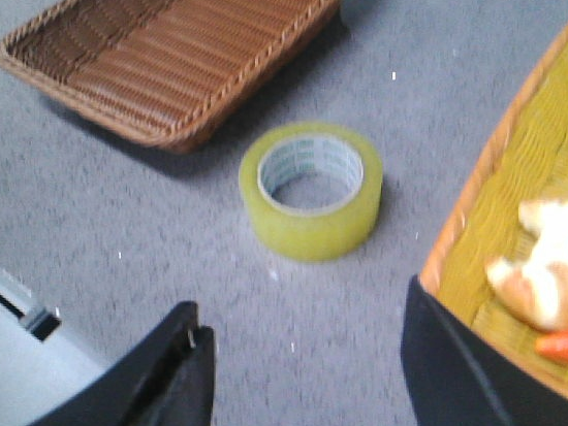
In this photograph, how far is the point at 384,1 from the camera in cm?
58.5

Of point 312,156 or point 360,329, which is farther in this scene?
point 312,156

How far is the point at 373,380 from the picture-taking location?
0.344 m

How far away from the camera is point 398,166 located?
44.6cm

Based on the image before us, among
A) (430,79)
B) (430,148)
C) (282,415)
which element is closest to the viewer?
(282,415)

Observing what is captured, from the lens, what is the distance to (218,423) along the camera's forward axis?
0.337 metres

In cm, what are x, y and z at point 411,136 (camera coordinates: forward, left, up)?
(46.4, -11.7, 7.0)

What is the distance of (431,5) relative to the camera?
0.573 metres

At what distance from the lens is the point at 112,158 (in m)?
0.480

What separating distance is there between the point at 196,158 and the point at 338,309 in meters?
0.196

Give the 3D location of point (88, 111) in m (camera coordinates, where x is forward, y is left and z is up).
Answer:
(0.427, 0.163, 0.084)

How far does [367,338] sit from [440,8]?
40.0 cm

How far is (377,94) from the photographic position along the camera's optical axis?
0.499 meters

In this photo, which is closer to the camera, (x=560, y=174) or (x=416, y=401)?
(x=416, y=401)

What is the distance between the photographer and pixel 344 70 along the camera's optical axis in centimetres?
52.3

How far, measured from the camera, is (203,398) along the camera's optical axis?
109mm

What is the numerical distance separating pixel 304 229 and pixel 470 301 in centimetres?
12.1

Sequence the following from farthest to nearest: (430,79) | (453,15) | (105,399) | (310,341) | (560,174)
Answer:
(453,15) → (430,79) → (560,174) → (310,341) → (105,399)

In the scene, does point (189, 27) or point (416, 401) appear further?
point (189, 27)

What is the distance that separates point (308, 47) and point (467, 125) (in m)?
0.191

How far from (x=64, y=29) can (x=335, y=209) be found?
1.160 feet

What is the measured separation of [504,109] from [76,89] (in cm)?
41.9

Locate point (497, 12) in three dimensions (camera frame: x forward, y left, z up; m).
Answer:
(0.556, -0.236, 0.222)
